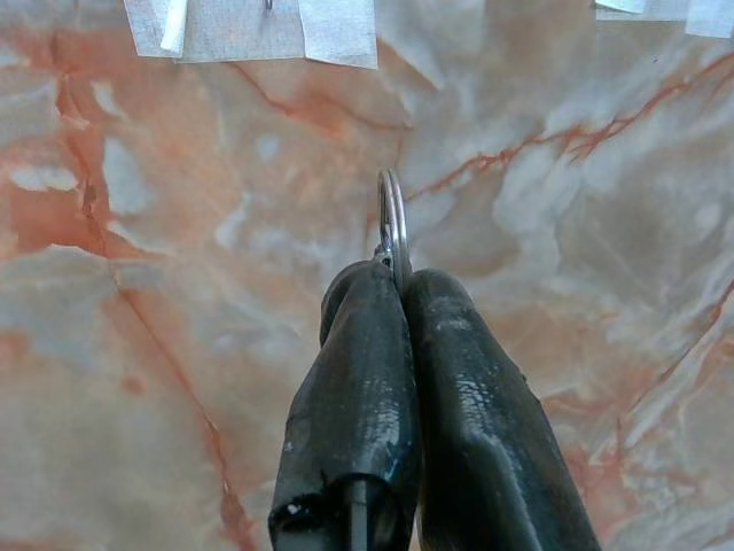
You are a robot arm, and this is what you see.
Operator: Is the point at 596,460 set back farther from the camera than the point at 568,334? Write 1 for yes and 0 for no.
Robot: 1
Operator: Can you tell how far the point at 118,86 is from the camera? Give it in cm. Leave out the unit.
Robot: 19.4
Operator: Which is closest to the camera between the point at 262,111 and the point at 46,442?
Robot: point at 262,111
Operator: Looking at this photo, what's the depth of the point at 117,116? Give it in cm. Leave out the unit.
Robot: 19.9
